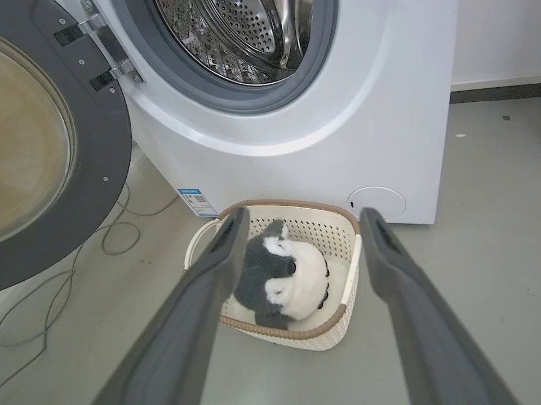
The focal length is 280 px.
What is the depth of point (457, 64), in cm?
78.2
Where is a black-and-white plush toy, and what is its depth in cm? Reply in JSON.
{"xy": [281, 290], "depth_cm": 42.1}
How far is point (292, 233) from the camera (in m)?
0.599
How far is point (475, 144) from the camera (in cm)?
73.0
